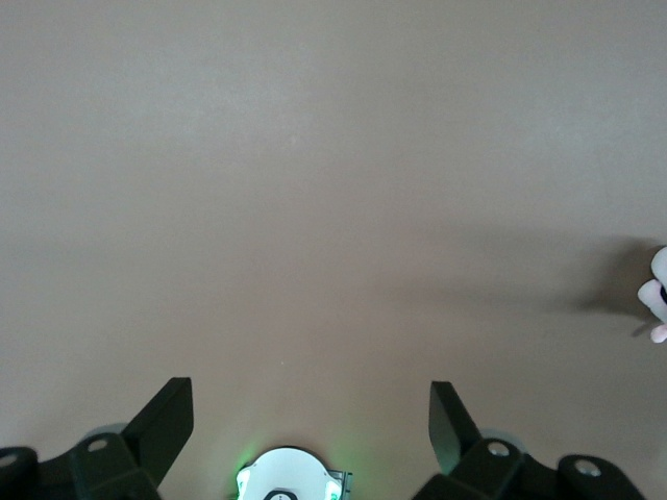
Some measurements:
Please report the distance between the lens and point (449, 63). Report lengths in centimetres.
53.9 cm
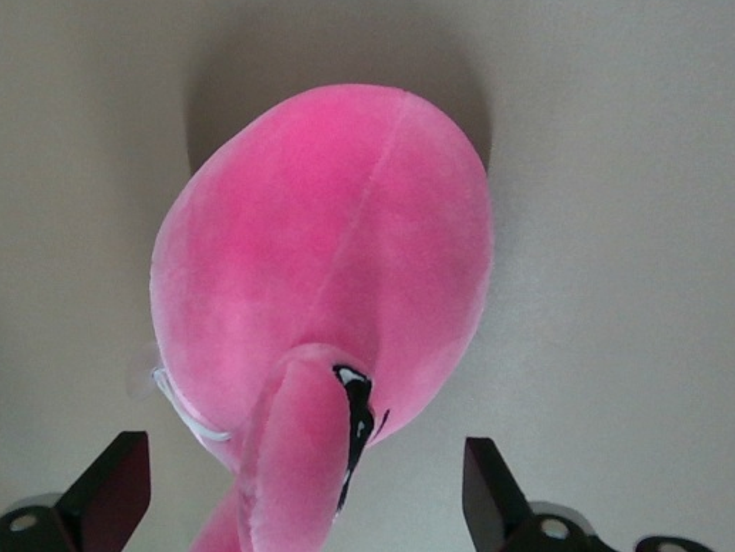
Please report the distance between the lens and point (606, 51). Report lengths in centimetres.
23.2 cm
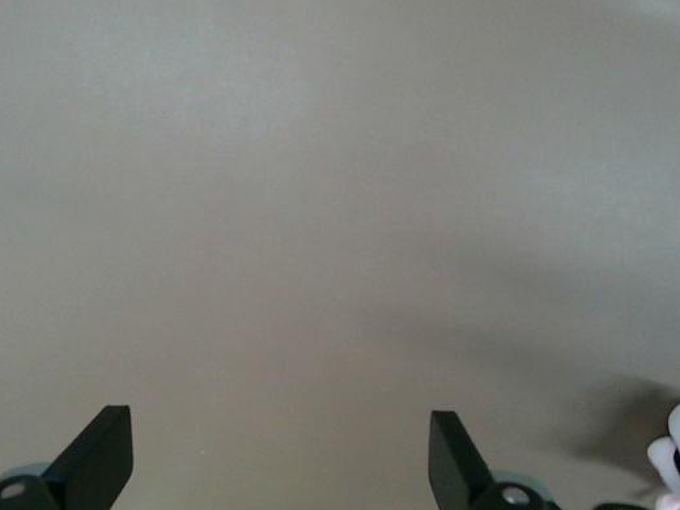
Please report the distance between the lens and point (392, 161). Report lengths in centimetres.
58.0 cm
